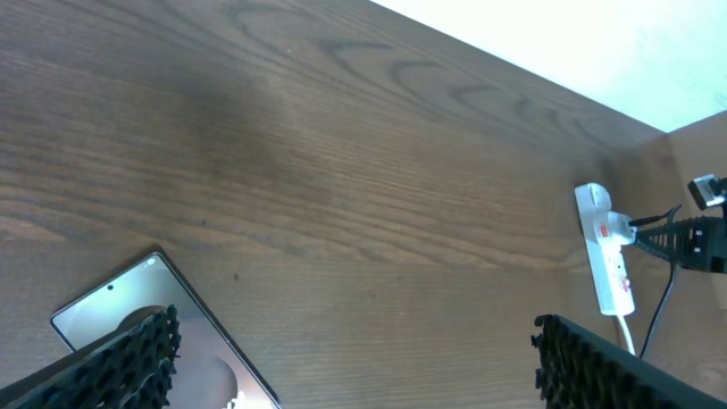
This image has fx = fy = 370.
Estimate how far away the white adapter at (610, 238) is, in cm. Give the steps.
True size ≈ 20.3 cm
Edge pixels: (599, 184), (627, 314)
Size in pixels = √((627 - 599)² + (314 - 184)²) = 133 px
Depth = focal length × true size / size in pixels = 370 × 20.3 / 133 = 56.5 cm
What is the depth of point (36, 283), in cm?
24.9
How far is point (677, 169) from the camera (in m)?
0.858
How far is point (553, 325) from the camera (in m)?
0.090
